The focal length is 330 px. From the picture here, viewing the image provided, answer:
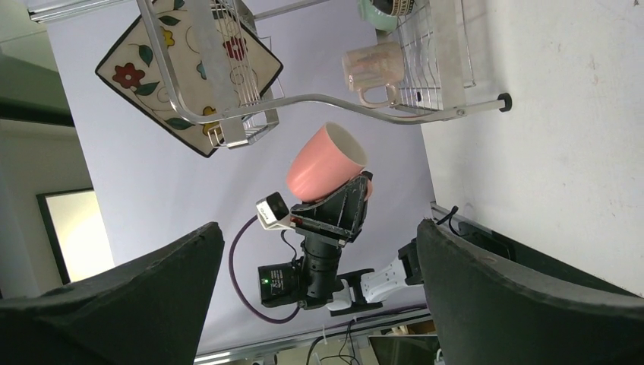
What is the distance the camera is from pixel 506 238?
497mm

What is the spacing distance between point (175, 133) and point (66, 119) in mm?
2145

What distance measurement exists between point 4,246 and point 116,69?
1.746m

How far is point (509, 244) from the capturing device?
0.491m

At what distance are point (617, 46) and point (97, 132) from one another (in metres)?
1.072

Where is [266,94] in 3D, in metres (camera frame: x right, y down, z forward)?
(-0.099, -0.161, 0.583)

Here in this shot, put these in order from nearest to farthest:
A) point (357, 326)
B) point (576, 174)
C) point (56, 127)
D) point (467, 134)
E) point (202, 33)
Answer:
point (576, 174), point (202, 33), point (467, 134), point (357, 326), point (56, 127)

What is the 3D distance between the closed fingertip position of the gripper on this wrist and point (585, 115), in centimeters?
28.9

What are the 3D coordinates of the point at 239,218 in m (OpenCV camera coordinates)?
(-0.232, 0.093, 0.914)

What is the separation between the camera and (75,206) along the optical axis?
2097 mm

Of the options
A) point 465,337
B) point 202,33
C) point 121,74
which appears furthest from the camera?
point 121,74

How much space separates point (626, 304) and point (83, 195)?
2.689 meters

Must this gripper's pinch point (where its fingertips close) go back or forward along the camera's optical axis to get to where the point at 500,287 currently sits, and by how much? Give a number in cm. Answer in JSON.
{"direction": "back", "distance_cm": 7.1}

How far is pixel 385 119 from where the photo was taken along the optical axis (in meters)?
0.414

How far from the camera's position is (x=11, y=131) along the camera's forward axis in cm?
175.8

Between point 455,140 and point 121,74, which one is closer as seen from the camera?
point 121,74

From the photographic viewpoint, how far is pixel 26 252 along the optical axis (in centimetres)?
162.6

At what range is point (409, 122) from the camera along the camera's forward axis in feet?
1.345

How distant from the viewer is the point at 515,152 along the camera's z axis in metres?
0.419

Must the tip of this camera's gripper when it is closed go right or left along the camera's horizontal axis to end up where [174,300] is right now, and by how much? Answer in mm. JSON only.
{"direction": "left", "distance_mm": 43}

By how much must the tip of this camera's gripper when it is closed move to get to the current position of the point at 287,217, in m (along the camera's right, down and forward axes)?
(-0.052, 0.032, 0.350)

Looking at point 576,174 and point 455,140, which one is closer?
point 576,174

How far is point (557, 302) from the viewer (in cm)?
6.0

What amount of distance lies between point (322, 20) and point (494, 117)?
565 millimetres

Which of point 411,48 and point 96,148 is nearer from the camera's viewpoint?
point 411,48

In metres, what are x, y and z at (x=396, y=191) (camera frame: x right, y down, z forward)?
(0.201, 0.016, 0.892)

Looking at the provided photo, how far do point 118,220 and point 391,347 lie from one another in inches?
33.03
